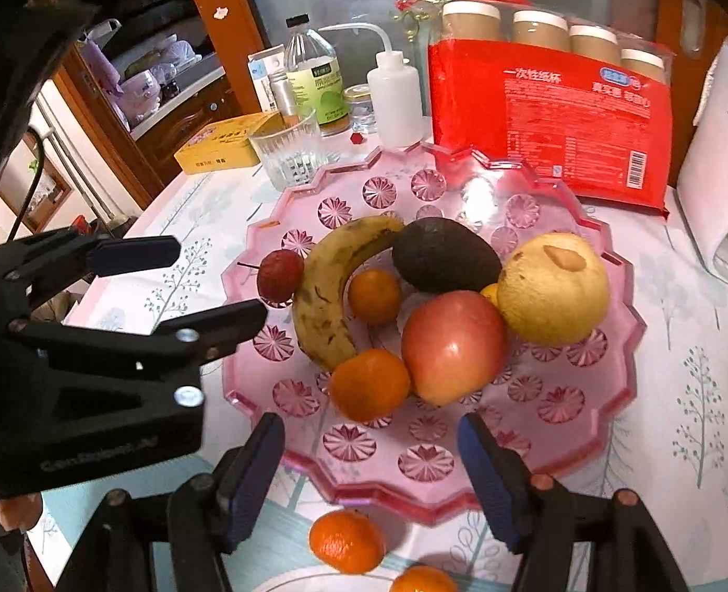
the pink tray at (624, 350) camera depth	5.2 inches
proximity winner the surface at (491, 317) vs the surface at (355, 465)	the surface at (355, 465)
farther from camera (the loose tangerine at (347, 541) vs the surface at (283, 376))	the surface at (283, 376)
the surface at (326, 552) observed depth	5.1 inches
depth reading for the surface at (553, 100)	8.3 inches
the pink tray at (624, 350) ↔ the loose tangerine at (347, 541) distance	7.3 inches
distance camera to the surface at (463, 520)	6.1 inches
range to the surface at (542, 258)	5.9 inches
